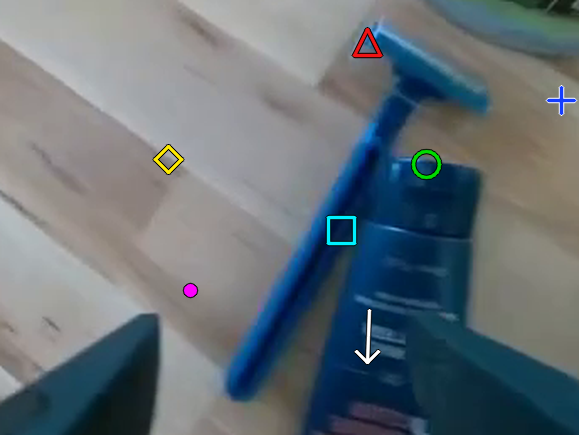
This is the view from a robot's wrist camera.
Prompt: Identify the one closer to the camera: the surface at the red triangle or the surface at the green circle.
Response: The surface at the green circle is closest.

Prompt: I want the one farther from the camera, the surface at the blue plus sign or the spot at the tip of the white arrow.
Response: The surface at the blue plus sign, by depth.

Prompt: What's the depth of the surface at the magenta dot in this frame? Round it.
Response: 17 centimetres from the camera.

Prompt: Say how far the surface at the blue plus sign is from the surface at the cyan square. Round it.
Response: It's about 8 centimetres.

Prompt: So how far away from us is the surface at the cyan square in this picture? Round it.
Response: Maybe 16 centimetres.

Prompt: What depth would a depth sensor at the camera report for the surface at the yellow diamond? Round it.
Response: I'd estimate 17 centimetres.

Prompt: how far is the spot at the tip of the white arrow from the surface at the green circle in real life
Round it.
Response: approx 5 centimetres

